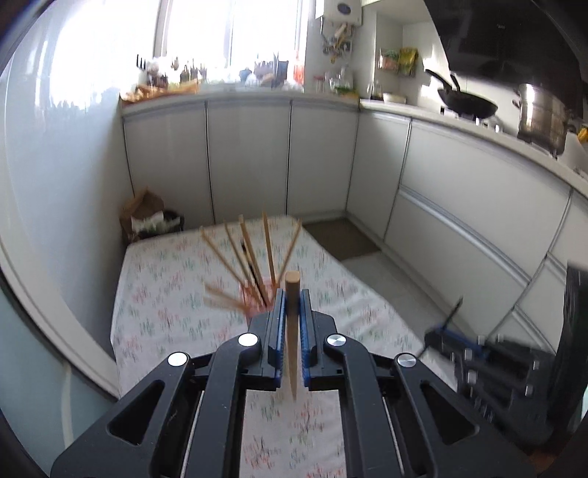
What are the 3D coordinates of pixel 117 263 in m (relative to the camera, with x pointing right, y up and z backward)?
(-0.637, -0.083, -0.631)

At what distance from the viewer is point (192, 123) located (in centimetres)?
83.0

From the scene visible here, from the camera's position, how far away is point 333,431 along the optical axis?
0.844 ft

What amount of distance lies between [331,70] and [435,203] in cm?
128.2

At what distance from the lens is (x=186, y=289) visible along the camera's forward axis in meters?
0.49

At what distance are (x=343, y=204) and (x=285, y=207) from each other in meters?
0.39

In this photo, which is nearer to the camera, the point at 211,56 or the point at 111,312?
the point at 111,312

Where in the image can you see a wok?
(467, 103)

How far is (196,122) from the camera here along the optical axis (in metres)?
0.83

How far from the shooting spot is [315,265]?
1.986 feet

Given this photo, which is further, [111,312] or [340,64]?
[340,64]

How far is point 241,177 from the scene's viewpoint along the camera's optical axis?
1060 mm

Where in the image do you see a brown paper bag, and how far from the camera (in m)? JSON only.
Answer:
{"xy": [144, 209], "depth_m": 0.795}

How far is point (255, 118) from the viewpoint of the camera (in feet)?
3.04

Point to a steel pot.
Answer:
(540, 114)

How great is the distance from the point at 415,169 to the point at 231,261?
81.7cm

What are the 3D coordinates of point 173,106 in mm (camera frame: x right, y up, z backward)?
(-519, 579, -750)

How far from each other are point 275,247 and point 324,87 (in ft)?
4.34

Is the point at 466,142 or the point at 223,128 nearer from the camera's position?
the point at 466,142

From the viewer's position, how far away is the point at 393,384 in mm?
61

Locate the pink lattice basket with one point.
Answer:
(253, 313)

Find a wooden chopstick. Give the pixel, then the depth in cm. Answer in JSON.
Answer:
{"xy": [292, 291], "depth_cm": 12.1}
